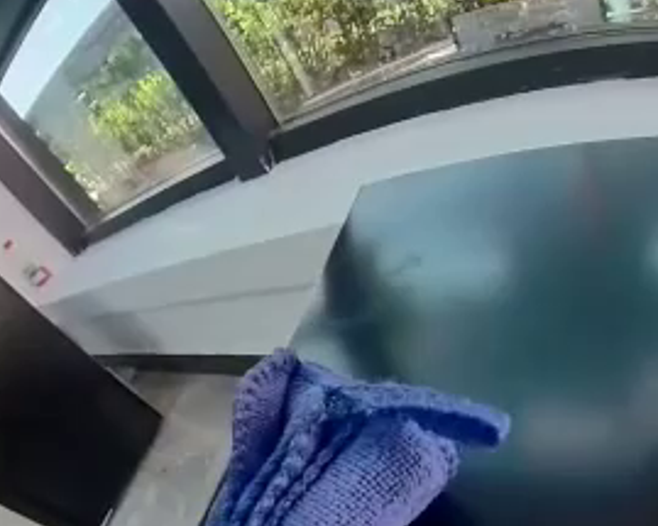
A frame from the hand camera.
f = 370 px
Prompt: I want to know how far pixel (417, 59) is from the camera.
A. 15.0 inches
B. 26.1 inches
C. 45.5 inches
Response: B. 26.1 inches

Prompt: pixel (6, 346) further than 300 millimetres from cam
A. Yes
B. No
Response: A. Yes

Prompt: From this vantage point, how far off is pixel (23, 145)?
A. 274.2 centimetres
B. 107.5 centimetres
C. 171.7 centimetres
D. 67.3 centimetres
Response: B. 107.5 centimetres

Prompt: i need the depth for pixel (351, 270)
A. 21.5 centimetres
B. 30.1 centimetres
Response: A. 21.5 centimetres

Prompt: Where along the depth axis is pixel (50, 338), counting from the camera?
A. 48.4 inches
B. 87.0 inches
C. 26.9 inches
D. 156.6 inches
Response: C. 26.9 inches

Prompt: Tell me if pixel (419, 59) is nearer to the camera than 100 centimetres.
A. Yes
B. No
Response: A. Yes

